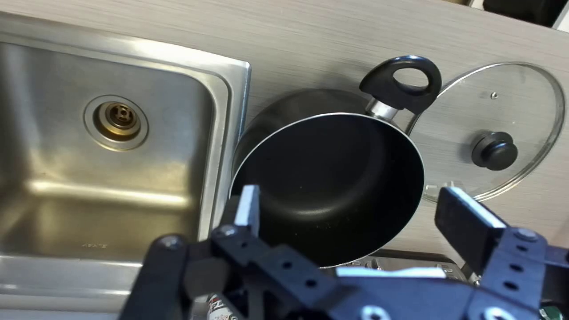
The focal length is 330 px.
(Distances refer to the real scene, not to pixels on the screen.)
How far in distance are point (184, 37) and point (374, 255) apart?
1.606ft

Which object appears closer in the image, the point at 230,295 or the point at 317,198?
the point at 230,295

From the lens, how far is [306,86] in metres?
0.439

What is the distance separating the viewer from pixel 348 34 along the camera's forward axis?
408 millimetres

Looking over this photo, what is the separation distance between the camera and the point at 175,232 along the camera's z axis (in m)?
0.674

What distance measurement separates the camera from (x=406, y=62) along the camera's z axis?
1.036ft

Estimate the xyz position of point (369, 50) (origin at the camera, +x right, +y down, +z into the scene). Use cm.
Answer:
(10.7, -14.3, 42.1)

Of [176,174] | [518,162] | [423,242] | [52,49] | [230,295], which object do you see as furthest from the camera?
[176,174]

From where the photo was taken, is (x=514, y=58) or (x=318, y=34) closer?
(x=318, y=34)

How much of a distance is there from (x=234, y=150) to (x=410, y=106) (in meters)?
0.245

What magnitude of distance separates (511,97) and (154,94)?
58.1 cm

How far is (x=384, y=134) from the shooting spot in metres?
0.449

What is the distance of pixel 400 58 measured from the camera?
31.8 cm

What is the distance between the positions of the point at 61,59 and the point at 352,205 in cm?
54.2

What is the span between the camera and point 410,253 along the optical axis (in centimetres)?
63.5

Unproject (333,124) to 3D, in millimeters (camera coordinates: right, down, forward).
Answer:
(68, -53, 472)

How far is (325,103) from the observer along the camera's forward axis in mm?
367

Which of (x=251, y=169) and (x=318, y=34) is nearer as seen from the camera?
(x=318, y=34)

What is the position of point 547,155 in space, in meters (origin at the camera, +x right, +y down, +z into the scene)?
(0.434, -0.009, 0.542)

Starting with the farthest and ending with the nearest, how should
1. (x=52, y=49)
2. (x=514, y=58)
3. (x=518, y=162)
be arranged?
1. (x=518, y=162)
2. (x=514, y=58)
3. (x=52, y=49)

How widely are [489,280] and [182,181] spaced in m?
0.671

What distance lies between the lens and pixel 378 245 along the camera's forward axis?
0.474m
